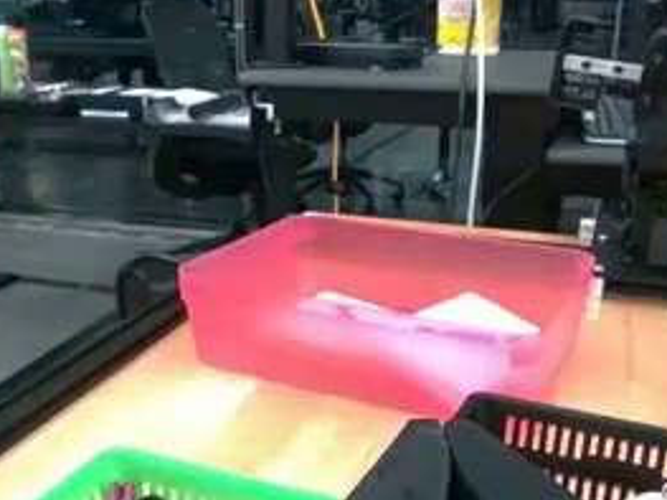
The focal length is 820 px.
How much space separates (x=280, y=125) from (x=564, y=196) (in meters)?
0.434

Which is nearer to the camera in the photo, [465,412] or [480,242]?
[465,412]

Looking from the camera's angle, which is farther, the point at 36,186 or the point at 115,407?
the point at 36,186

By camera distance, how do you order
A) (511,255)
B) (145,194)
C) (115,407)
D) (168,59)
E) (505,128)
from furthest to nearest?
(145,194)
(168,59)
(505,128)
(511,255)
(115,407)

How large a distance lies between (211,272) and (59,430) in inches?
6.17

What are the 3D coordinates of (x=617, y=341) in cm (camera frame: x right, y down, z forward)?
(21.8, 7.0, 62.3)

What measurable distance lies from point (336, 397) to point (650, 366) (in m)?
0.230

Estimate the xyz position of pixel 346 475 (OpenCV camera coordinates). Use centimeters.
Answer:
(0.7, 12.2, 43.5)

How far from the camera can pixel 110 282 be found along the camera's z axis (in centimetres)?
333.0

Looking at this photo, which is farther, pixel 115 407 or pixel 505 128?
pixel 505 128

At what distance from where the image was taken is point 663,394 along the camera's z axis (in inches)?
21.06

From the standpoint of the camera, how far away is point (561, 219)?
1103 mm

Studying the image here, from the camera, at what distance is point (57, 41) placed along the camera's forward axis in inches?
146.43

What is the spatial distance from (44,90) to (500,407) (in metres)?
2.200

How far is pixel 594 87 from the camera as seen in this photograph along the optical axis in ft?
1.838

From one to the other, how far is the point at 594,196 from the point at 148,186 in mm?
3138

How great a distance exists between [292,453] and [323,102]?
0.755m

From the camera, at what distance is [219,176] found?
3008 millimetres

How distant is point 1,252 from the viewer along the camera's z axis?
12.122ft

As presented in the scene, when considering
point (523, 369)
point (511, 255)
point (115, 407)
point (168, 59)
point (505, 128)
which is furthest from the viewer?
point (168, 59)

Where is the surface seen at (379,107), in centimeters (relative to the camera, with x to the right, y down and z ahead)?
(6.2, -18.8, 111.9)

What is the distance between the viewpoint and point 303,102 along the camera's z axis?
3.794ft

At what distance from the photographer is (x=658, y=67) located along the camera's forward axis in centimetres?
52.1
